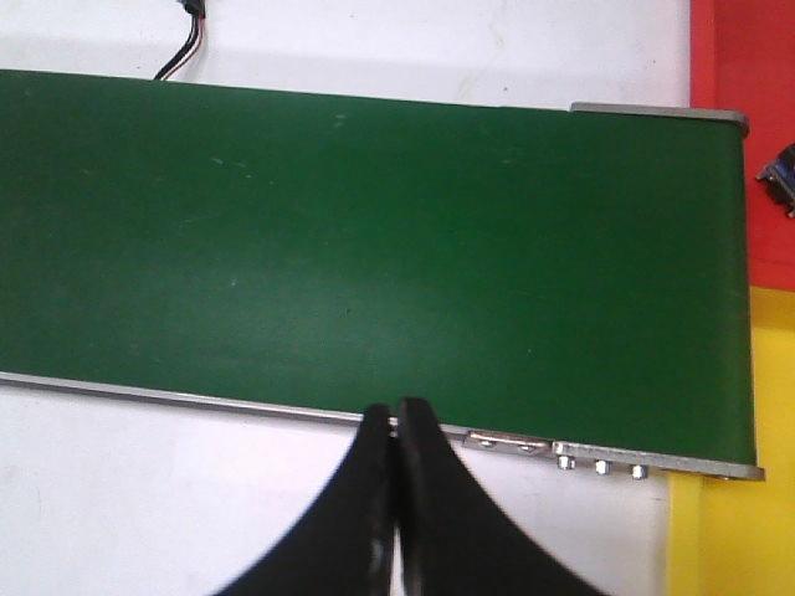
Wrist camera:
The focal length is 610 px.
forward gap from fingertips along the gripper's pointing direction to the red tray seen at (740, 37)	30.4 cm
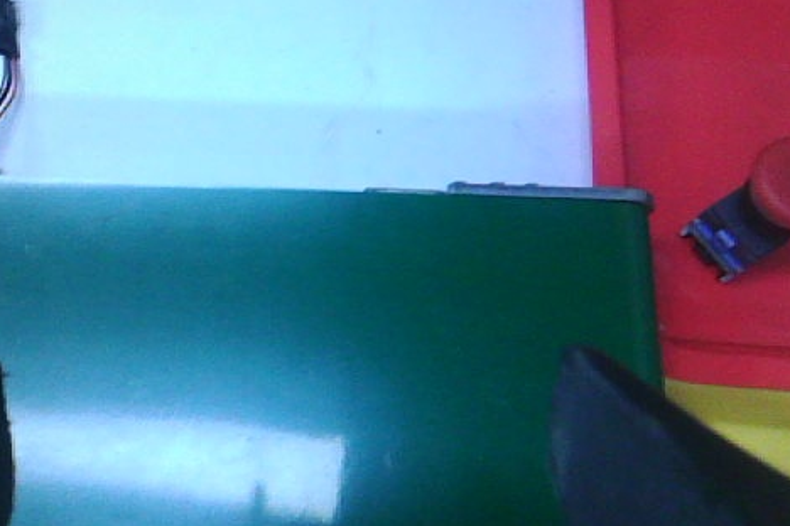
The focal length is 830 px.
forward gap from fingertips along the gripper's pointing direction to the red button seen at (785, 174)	20.2 cm
